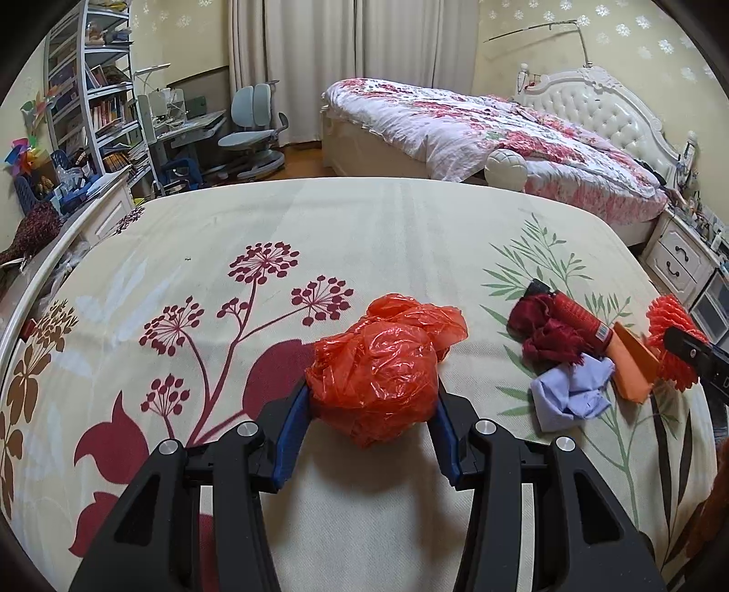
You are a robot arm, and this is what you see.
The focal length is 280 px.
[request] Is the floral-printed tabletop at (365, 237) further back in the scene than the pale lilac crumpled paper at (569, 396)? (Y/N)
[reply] Y
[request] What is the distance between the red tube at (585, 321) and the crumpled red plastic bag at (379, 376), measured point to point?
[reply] About 0.144m
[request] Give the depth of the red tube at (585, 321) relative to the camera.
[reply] About 0.138m
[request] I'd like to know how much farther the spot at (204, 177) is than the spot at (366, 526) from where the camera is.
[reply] About 1.836m
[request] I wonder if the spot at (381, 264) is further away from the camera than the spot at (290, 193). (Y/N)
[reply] N
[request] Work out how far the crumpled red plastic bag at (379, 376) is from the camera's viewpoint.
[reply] About 0.091m
